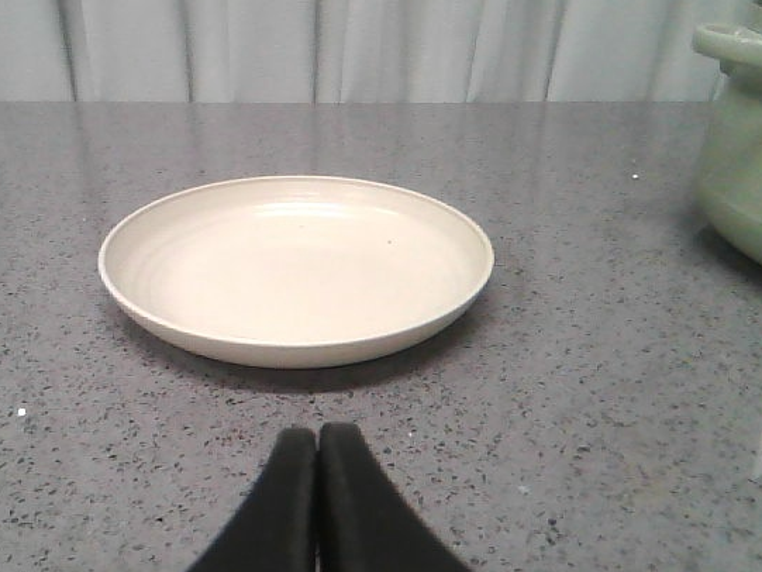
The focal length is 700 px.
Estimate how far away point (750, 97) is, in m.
0.358
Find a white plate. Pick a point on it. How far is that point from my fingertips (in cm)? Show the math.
Where the fingertips would meet: pixel (314, 474), depth ≈ 12.0 cm
White plate: pixel (264, 271), depth ≈ 37.8 cm
Ahead = object depth - fingertip depth = 37.8 - 12.0 = 25.8 cm
Right of the fingertips ≈ -2.7 cm
Down from the fingertips ≈ -4.5 cm
Straight-line distance = sqrt(ahead^2 + right^2 + down^2) = sqrt(25.8^2 + (-2.7)^2 + (-4.5)^2) = 26.3 cm
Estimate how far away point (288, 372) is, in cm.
30.4
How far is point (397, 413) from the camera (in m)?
0.281
